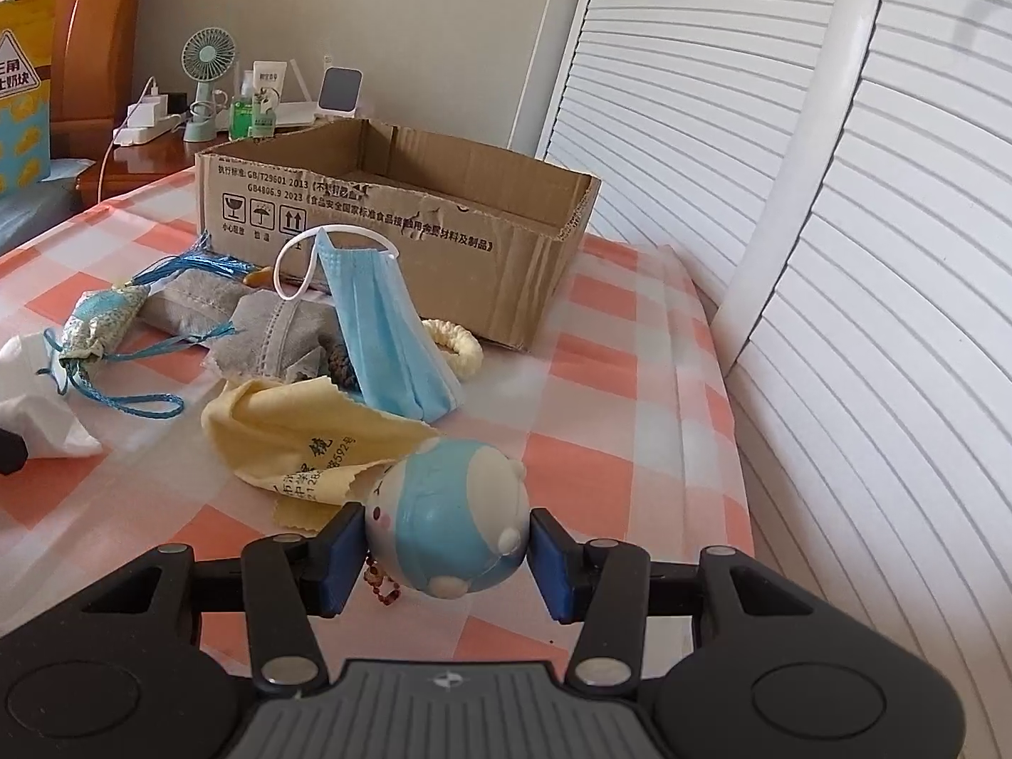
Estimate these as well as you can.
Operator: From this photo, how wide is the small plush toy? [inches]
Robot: 1.5 inches
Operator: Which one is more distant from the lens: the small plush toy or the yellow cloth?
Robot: the yellow cloth
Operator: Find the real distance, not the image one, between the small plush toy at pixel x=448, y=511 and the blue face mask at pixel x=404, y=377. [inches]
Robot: 4.7 inches
